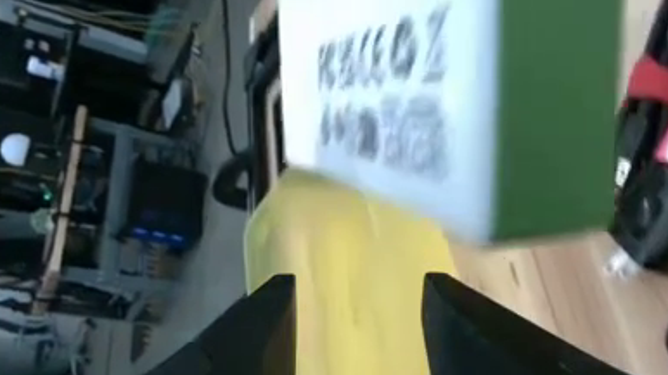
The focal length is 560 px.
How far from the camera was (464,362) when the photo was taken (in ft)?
0.274

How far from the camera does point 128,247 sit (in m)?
3.524

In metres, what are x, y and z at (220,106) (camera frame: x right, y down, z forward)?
(-0.762, -0.542, 3.748)

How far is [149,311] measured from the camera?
390.8cm

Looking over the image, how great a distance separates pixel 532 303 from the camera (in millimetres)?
320

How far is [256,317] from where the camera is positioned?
84 millimetres

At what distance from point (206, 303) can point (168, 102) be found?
1861 millimetres

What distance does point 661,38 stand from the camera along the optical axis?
0.263 m

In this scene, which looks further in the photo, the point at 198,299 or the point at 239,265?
the point at 198,299

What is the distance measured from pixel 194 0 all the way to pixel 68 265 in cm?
254.4

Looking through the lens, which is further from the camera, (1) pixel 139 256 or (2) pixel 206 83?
(2) pixel 206 83

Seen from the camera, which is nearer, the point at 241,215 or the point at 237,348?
the point at 237,348

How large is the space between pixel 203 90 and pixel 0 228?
1.653 meters

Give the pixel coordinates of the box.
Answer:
(450, 42)

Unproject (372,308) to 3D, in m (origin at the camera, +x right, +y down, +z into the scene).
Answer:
(0.031, 0.097, 0.445)

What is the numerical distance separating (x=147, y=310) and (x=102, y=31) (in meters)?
2.300

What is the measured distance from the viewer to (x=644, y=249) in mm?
238

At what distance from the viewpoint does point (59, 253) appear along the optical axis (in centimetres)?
323.9
